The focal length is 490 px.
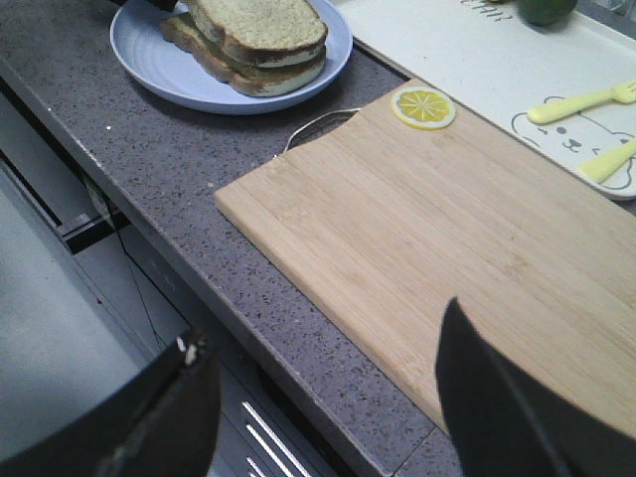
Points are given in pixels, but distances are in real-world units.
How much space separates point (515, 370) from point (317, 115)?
1.258 feet

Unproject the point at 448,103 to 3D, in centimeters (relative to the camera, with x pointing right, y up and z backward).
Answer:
(12.1, 11.1, -44.3)

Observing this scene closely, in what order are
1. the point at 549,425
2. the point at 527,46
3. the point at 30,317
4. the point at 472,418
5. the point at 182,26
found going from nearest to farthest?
the point at 549,425 < the point at 472,418 < the point at 182,26 < the point at 527,46 < the point at 30,317

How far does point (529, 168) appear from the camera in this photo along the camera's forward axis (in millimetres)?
406

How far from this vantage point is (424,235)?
13.85 inches

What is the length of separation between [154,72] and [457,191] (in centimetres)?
29.6

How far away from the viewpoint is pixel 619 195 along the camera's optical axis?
15.80 inches

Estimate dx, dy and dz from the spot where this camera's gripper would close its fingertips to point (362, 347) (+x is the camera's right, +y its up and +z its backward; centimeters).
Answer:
(2.6, -4.3, -18.8)

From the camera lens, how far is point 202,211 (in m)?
0.368

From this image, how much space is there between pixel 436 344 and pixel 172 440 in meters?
0.237

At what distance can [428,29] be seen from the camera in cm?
55.5

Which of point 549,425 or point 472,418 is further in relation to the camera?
point 472,418

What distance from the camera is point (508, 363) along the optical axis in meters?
0.091

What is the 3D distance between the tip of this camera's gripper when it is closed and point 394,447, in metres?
0.188

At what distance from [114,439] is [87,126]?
1.300ft

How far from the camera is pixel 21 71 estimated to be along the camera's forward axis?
452 mm

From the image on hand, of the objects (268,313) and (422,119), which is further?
(422,119)

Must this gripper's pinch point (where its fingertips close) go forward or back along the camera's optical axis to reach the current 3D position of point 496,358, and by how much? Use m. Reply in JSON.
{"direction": "back", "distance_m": 0.024}

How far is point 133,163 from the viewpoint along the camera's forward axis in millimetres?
392

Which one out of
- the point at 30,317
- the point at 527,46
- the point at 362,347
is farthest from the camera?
the point at 30,317

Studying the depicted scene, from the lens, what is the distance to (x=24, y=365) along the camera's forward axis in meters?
1.123

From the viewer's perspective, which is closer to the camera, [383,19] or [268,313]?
[268,313]

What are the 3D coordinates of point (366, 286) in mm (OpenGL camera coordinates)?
(34, -39, -321)

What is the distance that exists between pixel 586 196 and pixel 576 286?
9.4 cm

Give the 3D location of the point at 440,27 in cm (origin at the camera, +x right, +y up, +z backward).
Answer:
(14.3, 22.7, -56.1)

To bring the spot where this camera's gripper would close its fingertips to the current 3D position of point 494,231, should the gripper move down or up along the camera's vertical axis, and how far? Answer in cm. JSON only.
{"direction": "up", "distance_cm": 2.9}

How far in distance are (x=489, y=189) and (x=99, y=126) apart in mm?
324
